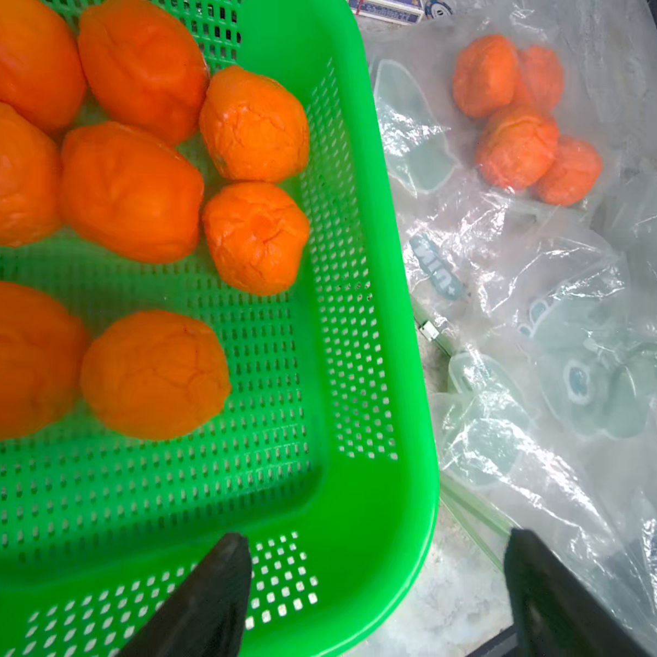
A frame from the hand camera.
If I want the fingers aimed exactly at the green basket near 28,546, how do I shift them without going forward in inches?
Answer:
In the wrist camera view, aligning the jaws with the green basket near 28,546 takes a move of 7.3 inches left and 3.7 inches down.
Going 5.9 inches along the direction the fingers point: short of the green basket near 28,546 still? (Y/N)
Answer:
N
